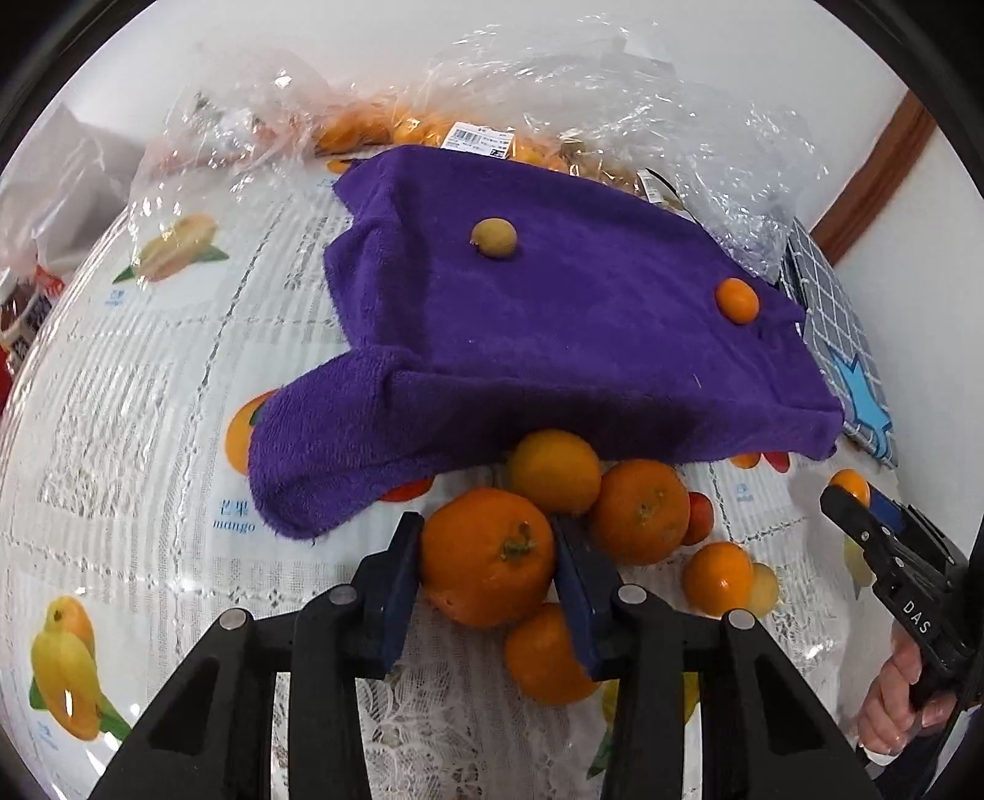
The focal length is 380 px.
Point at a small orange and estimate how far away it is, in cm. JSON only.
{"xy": [548, 673], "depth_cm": 9.0}
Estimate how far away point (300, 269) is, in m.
0.170
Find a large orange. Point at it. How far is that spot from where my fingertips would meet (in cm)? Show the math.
Where the fingertips would meet: at (485, 524), depth: about 13.1 cm
Large orange: at (486, 545), depth: about 9.6 cm
Ahead = object depth - fingertip depth = 9.6 - 13.1 = -3.5 cm
Right of the fingertips: about 0.0 cm
Down from the fingertips: about -0.3 cm
Total distance = sqrt(ahead^2 + right^2 + down^2) = sqrt((-3.5)^2 + 0.0^2 + (-0.3)^2) = 3.5 cm
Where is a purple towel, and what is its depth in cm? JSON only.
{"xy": [599, 334], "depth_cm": 19.6}
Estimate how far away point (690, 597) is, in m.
0.132
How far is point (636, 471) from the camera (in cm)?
13.0
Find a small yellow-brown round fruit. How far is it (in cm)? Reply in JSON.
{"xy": [493, 234], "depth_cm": 19.0}
